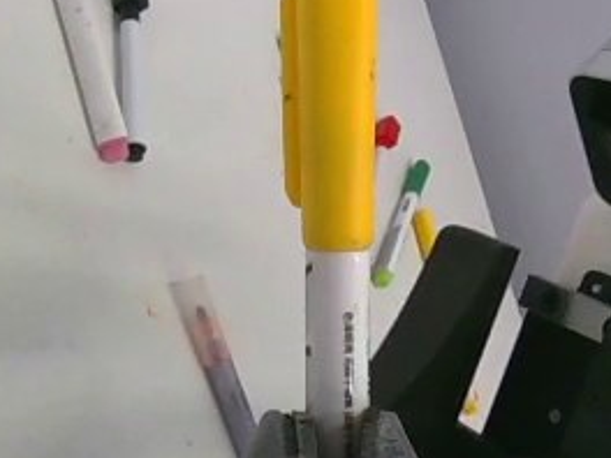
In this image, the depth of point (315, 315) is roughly 0.137m.
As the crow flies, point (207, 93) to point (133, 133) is 0.080m.
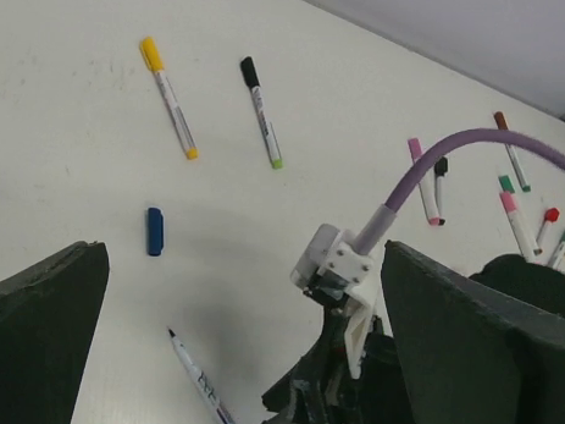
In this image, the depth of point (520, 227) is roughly 0.700m.
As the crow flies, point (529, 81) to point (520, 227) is 0.328m.
